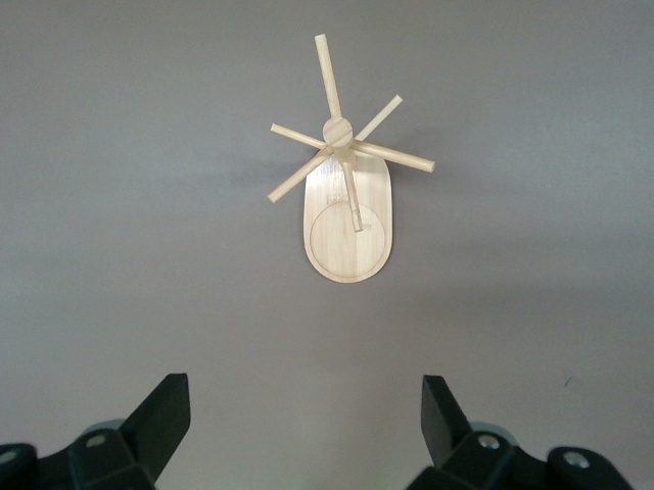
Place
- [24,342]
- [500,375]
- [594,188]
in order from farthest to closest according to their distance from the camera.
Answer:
[24,342] → [500,375] → [594,188]

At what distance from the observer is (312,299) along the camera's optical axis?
64.5 cm

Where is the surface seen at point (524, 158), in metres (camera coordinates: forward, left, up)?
(0.598, -0.296, 0.138)

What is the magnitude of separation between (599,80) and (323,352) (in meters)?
0.591

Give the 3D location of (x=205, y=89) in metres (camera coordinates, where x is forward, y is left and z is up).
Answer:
(0.616, 0.194, 0.251)

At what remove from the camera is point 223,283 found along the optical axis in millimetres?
652

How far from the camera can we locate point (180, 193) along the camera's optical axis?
63.8 cm

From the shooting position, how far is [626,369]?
62.4 centimetres

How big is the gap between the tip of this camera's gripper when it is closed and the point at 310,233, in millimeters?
470

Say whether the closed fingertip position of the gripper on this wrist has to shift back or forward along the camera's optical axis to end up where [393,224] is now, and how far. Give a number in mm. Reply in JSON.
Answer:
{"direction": "forward", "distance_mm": 459}

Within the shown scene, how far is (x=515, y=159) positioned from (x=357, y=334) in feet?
1.204

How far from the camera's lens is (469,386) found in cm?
64.5

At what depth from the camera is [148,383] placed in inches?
26.88

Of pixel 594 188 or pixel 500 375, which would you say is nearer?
pixel 594 188

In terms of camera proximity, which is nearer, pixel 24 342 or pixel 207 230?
pixel 207 230

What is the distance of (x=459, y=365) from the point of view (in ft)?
2.105

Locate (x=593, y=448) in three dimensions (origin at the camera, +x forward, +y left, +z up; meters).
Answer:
(0.643, -0.431, -0.327)

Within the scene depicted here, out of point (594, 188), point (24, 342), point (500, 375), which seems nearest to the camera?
point (594, 188)

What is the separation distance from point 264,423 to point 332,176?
17.06 inches

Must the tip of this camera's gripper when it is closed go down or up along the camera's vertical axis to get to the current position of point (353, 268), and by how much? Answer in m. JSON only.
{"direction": "up", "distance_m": 0.031}

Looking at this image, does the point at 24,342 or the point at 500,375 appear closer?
the point at 500,375

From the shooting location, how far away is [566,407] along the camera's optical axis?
63.8 centimetres

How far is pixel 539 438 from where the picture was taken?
2.123 ft

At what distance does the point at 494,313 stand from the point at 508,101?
32.7 centimetres

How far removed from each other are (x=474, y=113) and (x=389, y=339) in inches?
14.77

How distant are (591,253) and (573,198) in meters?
0.090

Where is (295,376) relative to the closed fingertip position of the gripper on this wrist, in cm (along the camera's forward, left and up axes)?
(49.8, 4.7, -15.0)
